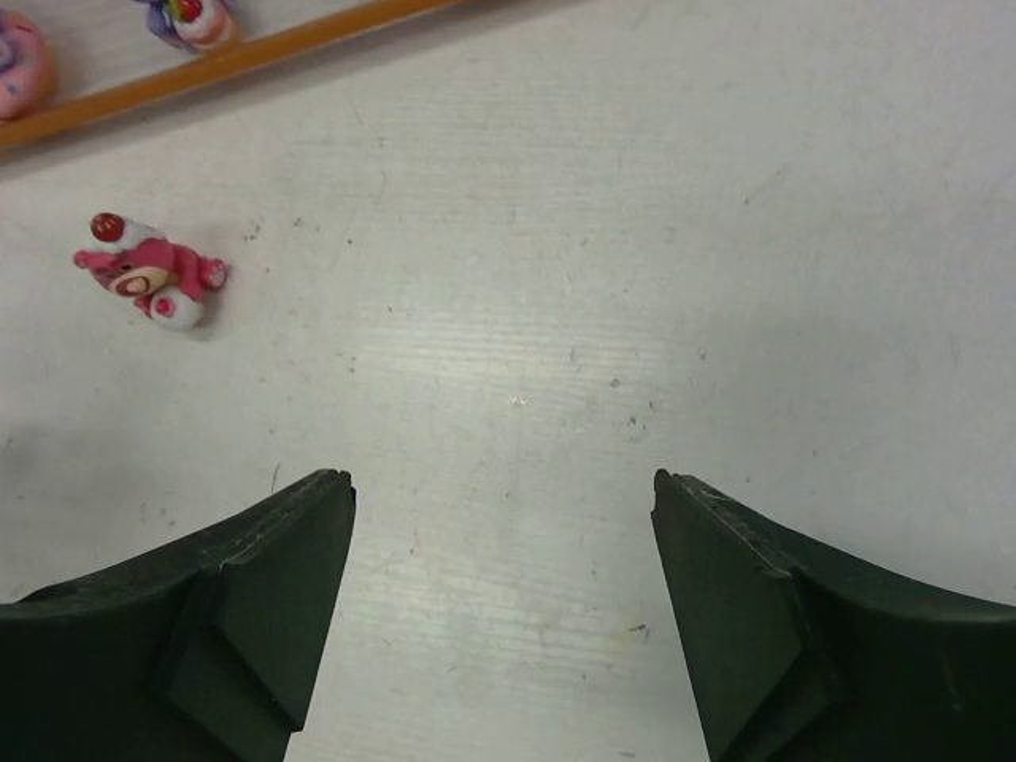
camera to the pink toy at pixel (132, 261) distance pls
I'd say 27.3cm.

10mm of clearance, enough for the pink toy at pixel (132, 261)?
No

